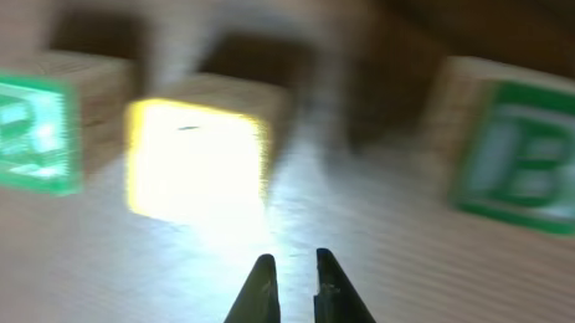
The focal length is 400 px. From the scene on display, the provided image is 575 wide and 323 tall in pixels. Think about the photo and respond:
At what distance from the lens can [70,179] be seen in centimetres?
9.9

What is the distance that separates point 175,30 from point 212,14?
0.01 metres

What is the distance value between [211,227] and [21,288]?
0.288ft

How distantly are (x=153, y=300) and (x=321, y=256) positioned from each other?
89 millimetres

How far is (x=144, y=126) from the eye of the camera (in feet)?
0.30

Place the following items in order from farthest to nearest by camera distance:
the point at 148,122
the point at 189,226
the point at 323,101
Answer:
the point at 189,226
the point at 323,101
the point at 148,122

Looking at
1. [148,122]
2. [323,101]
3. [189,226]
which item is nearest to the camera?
[148,122]

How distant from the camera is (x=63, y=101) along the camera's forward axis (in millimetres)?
91

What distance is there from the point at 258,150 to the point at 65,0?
0.250 ft

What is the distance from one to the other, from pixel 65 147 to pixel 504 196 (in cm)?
10.1

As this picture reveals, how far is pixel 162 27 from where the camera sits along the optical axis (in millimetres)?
112

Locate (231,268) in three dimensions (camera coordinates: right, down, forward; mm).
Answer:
(-19, 37, 140)

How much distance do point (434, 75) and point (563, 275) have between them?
0.243ft

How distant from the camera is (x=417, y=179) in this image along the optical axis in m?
0.12

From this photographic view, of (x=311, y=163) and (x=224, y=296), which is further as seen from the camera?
(x=224, y=296)

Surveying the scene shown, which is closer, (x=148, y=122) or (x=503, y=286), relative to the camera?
(x=148, y=122)

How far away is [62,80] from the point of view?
0.306ft

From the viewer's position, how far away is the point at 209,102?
0.09 metres

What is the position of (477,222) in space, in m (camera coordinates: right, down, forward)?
(0.056, 0.018, 0.120)

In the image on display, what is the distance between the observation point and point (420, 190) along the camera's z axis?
11.9cm

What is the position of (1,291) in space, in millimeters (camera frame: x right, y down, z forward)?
(-114, 52, 162)

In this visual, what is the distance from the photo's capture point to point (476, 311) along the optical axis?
0.13 meters

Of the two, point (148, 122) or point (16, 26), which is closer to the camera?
point (148, 122)
